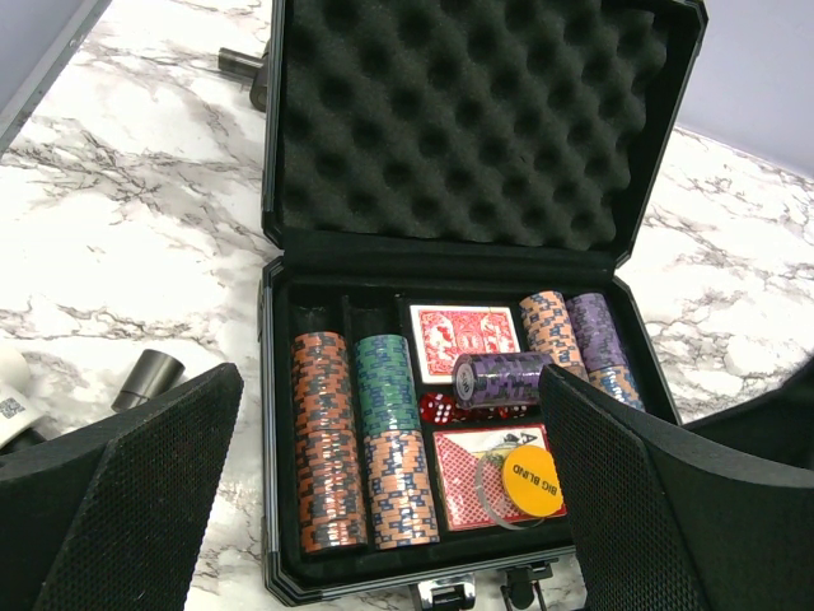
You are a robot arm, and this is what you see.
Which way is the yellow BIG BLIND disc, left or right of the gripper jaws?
Right
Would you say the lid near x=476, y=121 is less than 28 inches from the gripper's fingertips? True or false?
True
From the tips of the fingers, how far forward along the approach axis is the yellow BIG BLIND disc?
2.0 inches
